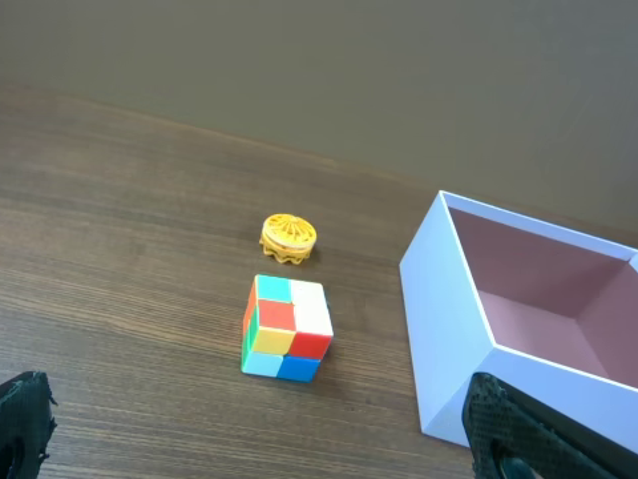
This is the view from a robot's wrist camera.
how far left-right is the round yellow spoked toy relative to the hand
1 inch to the right
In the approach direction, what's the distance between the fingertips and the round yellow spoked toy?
11 inches
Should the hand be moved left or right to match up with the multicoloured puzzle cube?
right
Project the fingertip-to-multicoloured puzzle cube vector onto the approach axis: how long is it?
6 inches
